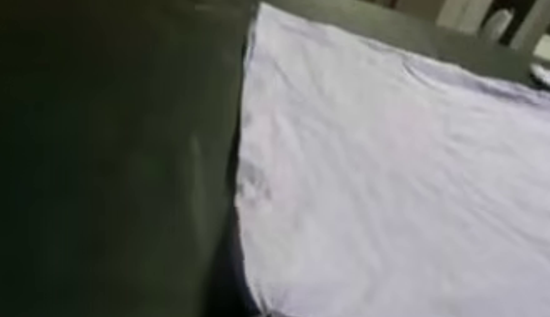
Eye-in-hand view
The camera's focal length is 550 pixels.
Between the shirt at 495,204 and the spot at pixel 375,292, the lens is nearest to the spot at pixel 375,292.
The spot at pixel 280,186 is at a depth of 34.6 cm.
Of the two, the spot at pixel 265,49 and the spot at pixel 42,304, the one nearest the camera is the spot at pixel 42,304.
